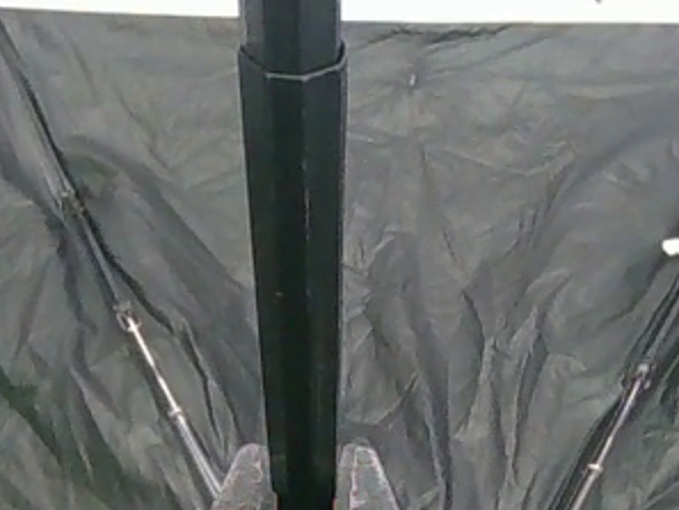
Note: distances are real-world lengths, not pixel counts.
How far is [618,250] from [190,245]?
7.77 inches

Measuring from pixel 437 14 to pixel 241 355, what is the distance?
52.4 cm

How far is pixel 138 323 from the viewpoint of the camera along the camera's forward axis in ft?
1.286

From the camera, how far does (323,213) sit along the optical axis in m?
0.082

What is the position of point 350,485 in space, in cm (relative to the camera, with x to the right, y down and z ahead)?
(0.2, 3.1, 11.9)

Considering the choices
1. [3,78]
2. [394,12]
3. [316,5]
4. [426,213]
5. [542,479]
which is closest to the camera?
[316,5]

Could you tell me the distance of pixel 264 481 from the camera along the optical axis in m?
0.121

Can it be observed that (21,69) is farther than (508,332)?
Yes

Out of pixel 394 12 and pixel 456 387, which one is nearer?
pixel 456 387

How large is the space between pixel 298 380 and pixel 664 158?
399 mm

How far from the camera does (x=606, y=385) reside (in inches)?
14.49

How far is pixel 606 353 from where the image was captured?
1.242ft

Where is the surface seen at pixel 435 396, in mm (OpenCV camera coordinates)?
(40, 59, 367)

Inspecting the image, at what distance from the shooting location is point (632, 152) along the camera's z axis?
0.458 metres

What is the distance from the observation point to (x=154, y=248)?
41.8cm

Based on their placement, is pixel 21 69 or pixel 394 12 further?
pixel 394 12

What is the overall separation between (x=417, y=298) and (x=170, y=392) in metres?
0.115

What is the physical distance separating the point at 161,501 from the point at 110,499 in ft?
0.065

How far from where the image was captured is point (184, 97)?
1.573 feet

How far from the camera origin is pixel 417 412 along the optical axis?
362mm

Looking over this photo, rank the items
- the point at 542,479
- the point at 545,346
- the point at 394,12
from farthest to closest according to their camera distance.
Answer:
the point at 394,12 > the point at 545,346 > the point at 542,479

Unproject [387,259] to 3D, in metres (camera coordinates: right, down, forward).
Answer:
(0.022, 0.003, 0.419)

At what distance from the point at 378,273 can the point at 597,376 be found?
4.26 inches
